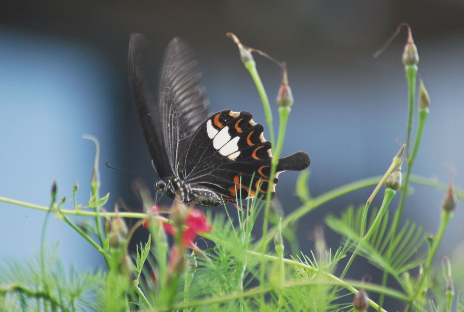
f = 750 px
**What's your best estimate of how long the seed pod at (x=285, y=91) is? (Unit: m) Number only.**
0.015

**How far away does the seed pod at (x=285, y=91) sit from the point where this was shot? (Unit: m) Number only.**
0.258

